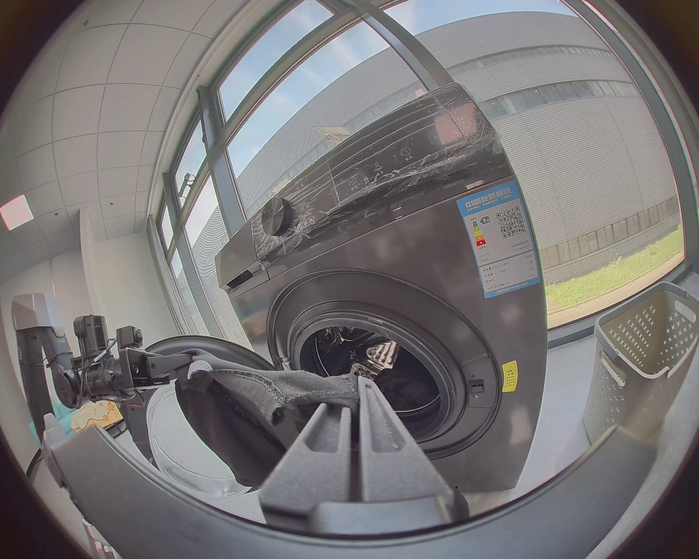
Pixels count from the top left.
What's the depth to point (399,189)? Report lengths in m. roughly 0.186 m
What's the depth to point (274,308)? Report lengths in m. roughly 0.351 m
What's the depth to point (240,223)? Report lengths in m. roughly 1.271 m
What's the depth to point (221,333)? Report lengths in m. roughly 2.127 m
